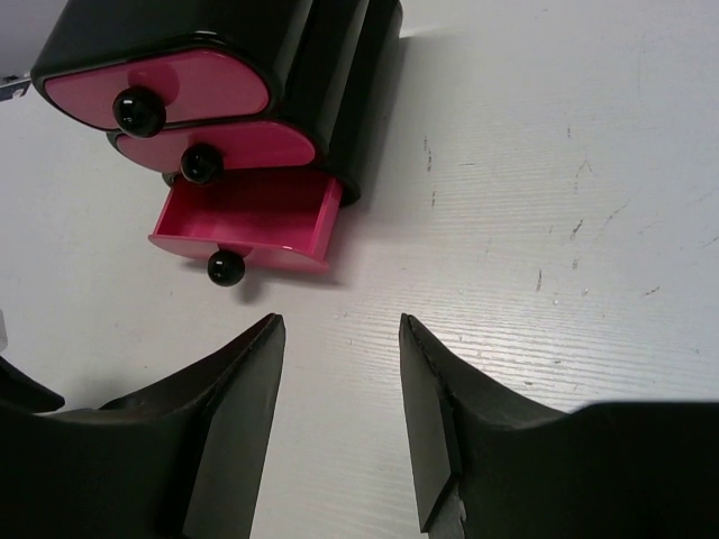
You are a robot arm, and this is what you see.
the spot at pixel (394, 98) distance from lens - 402 mm
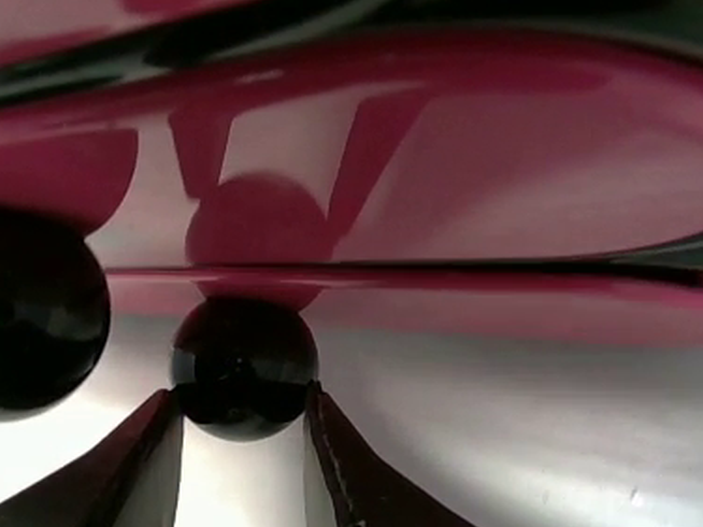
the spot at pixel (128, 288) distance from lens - 150 mm
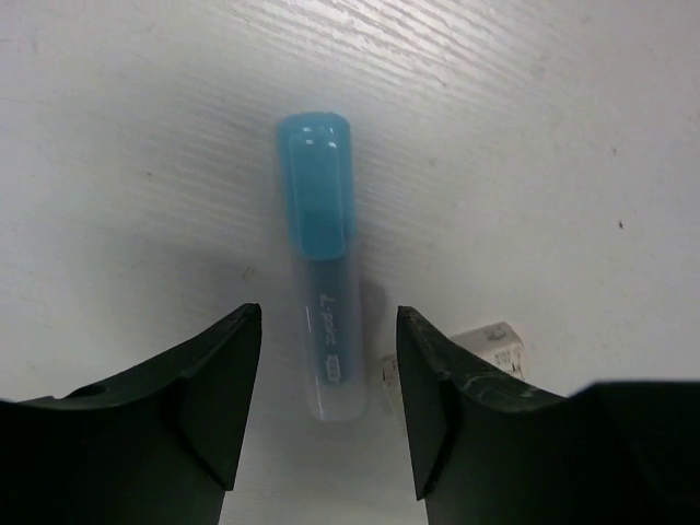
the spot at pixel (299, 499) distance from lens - 206 mm
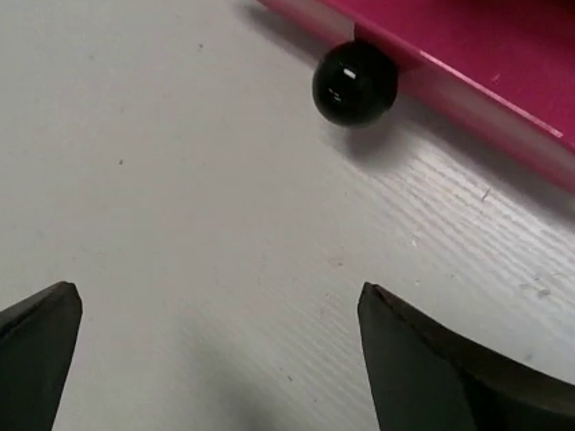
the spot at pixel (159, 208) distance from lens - 259 mm
